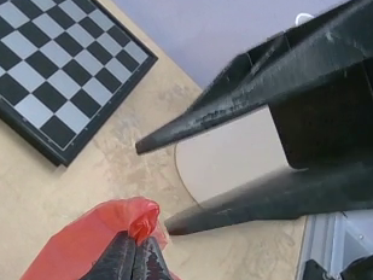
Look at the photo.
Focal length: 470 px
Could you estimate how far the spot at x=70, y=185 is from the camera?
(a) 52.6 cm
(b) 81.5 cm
a
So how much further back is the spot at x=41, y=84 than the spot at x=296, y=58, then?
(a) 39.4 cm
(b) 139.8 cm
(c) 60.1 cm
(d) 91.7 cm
a
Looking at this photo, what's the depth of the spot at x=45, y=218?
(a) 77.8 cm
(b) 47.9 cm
b
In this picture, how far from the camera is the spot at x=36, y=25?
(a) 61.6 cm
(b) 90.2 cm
a
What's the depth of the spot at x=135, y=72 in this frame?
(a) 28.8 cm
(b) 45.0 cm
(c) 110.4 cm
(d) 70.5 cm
d
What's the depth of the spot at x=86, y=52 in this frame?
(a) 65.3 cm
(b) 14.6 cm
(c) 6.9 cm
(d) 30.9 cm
a
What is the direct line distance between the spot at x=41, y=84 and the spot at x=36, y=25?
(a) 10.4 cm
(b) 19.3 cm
a
